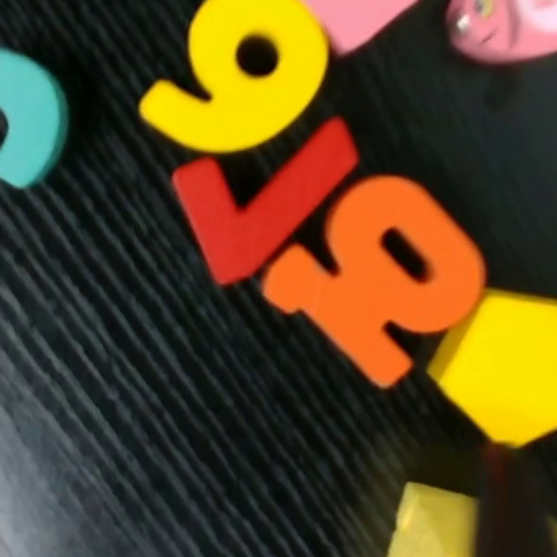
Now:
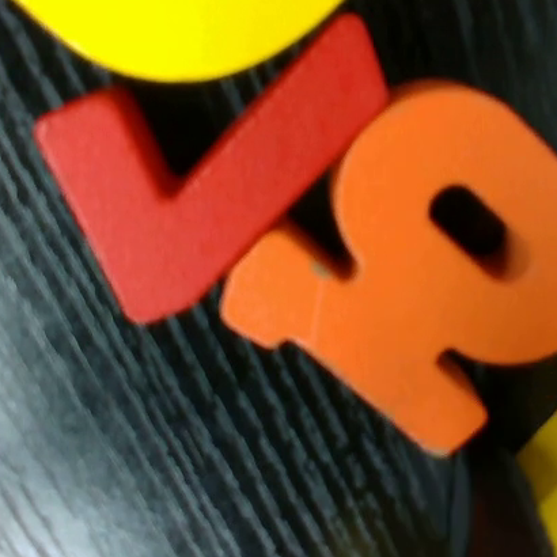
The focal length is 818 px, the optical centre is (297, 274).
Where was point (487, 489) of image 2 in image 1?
on the gripper
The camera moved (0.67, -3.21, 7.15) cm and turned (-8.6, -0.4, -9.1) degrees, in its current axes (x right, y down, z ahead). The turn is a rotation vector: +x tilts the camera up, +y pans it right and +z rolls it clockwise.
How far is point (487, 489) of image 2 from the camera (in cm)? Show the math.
Match in image 1: it moves with the camera, so can't triangulate
Depth by eye ~ 9.6 cm
